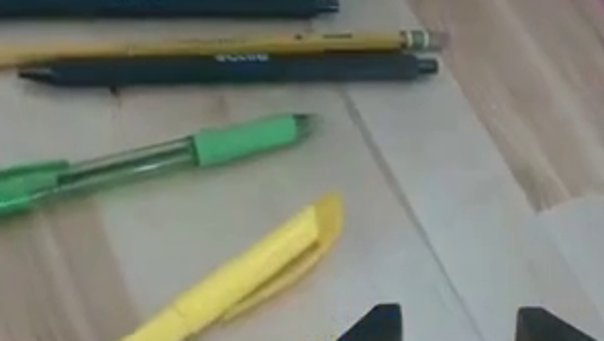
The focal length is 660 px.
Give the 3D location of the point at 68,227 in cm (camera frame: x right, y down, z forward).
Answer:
(-7.0, 1.8, 21.4)

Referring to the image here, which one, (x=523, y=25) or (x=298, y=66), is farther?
(x=523, y=25)

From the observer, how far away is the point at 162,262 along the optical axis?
210mm

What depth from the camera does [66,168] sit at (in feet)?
0.71

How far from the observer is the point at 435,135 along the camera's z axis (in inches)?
9.66

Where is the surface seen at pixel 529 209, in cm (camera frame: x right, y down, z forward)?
(8.3, 1.4, 23.4)

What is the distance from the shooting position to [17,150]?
22.5 cm

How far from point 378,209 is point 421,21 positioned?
90mm

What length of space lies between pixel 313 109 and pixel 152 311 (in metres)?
0.09

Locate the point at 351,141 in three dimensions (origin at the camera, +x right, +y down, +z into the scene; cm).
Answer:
(1.9, -1.0, 24.0)

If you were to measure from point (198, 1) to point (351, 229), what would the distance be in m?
0.10

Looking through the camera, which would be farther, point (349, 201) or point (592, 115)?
point (592, 115)

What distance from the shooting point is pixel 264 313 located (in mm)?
205

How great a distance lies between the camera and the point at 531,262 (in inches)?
8.77

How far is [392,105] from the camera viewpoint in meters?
0.25

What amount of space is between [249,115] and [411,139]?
2.31 inches

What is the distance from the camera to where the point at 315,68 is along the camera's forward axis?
9.67 inches

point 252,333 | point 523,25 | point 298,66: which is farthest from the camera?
point 523,25

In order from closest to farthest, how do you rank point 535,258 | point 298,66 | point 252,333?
1. point 252,333
2. point 535,258
3. point 298,66

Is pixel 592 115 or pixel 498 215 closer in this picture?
pixel 498 215

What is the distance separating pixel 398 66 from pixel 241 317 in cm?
11.0

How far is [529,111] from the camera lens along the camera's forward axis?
25.6cm

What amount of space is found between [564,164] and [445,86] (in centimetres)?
5.5
